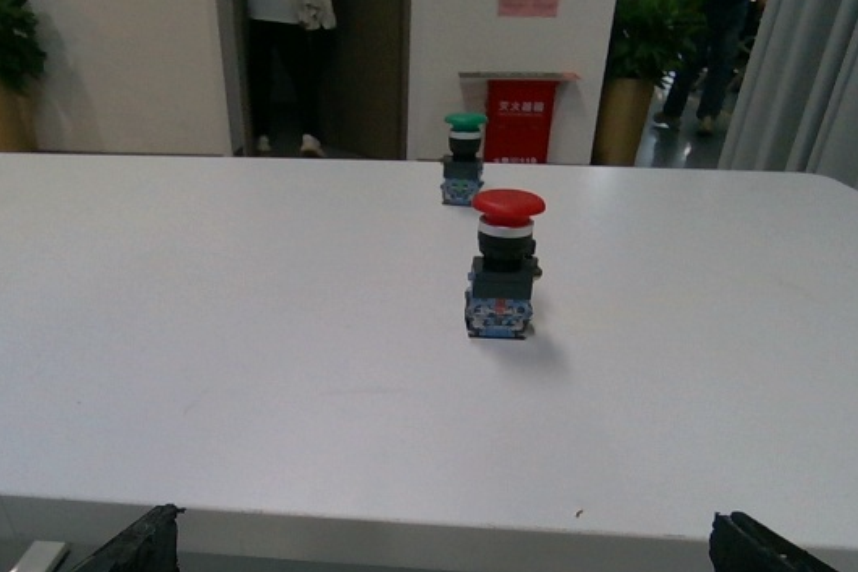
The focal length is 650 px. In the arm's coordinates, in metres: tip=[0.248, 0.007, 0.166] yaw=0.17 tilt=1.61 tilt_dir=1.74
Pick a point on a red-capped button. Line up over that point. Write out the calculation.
Red-capped button: pixel (502, 264)
Spot straight below the gripper: below the picture
Error right in the picture ≈ 0.053 m
Error up in the picture ≈ 0.245 m
Picture right, in the arm's axes = (cos(yaw), sin(yaw)) = (cos(0.17), sin(0.17)) = (0.986, 0.169)
Picture up, in the arm's axes = (-sin(yaw), cos(yaw)) = (-0.169, 0.986)
Move = error right × picture right + error up × picture up = 0.053 × (0.986, 0.169) + 0.245 × (-0.169, 0.986) = (0.011, 0.251) m
Goal = tip + move = (0.248, 0.007) + (0.011, 0.251) = (0.259, 0.258) m
Distance to move = √(0.011² + 0.251²) = 0.251 m
Lined up to begin with (within 0.02 m)? 0.251 ≥ 0.02, so no
